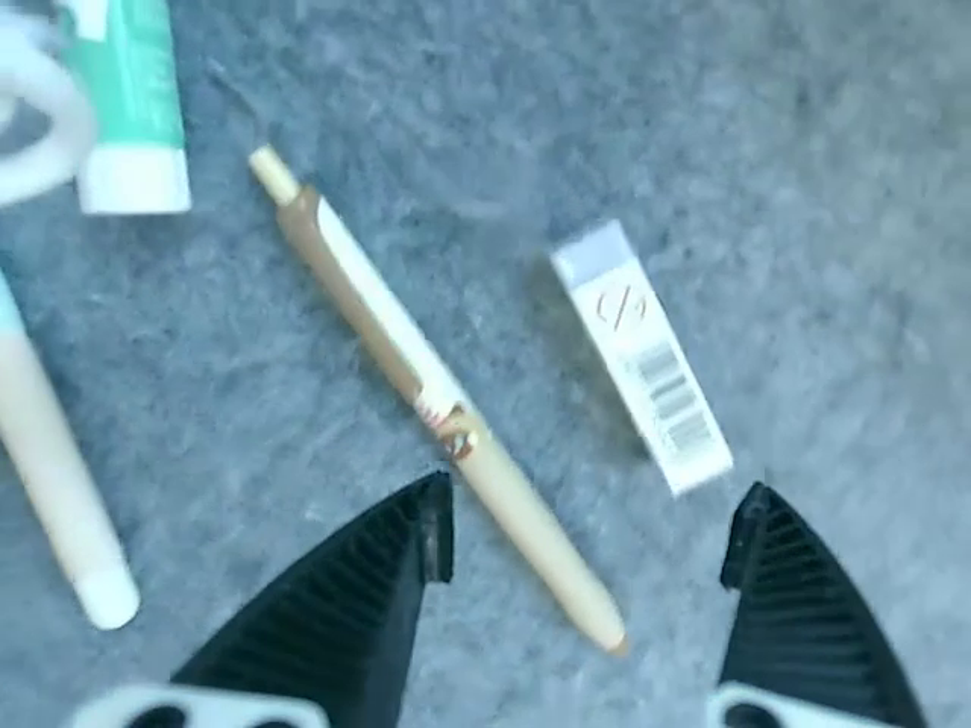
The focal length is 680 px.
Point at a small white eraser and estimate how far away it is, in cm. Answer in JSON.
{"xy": [647, 357], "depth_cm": 14.6}
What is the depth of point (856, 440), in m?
0.171
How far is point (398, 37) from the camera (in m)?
0.145
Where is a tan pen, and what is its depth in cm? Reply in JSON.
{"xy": [410, 364], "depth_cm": 15.2}
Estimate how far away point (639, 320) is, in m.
0.144
